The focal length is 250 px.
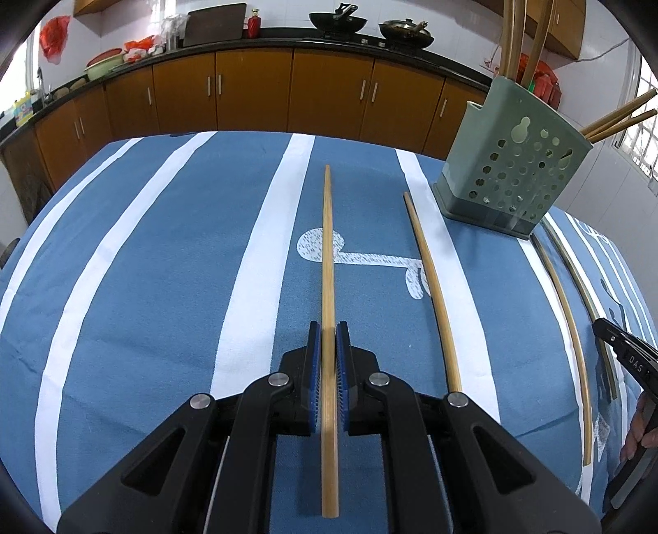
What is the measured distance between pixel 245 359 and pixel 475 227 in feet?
0.768

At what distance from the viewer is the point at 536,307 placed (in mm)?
167

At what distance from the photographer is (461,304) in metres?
0.159

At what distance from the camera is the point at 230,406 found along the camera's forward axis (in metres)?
0.065

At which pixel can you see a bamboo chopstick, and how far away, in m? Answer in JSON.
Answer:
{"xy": [328, 246], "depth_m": 0.170}

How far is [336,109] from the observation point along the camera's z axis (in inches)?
43.66

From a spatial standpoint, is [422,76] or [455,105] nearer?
[422,76]

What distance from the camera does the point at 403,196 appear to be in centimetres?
23.2

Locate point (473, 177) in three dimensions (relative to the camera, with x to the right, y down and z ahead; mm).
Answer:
(129, -79, 188)

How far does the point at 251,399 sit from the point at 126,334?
0.107 m

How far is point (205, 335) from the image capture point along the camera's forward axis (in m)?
0.122

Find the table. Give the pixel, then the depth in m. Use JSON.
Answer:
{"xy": [144, 267], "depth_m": 0.141}

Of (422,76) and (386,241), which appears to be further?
(422,76)

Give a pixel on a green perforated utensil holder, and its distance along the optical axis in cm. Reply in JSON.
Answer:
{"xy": [510, 164], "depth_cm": 16.8}

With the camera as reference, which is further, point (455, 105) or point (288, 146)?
point (455, 105)

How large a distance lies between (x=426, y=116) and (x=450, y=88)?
221 mm

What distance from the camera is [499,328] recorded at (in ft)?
0.489

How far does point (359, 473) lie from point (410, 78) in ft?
4.631

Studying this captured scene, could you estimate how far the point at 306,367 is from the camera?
81 mm

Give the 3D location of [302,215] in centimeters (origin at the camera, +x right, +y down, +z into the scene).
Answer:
(-2.0, -4.0, 19.3)
